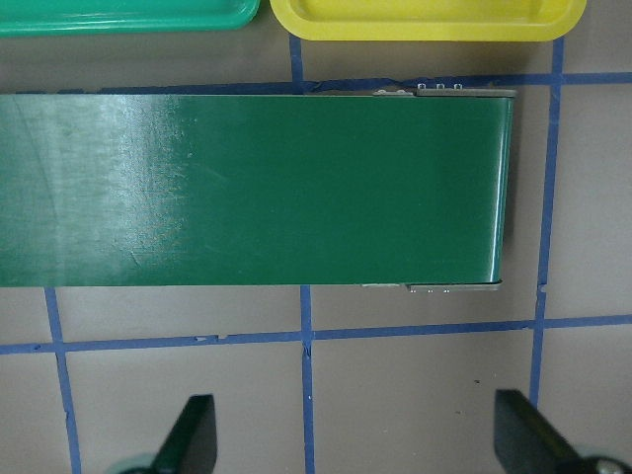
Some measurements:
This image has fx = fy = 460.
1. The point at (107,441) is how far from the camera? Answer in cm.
approx. 48.1 centimetres
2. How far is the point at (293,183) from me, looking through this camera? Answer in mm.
approx. 361 millimetres
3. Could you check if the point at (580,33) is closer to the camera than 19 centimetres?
no
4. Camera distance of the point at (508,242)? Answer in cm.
approx. 45.0 centimetres
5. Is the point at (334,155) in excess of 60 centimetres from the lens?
no
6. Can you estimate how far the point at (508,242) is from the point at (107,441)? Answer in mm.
approx. 460 millimetres
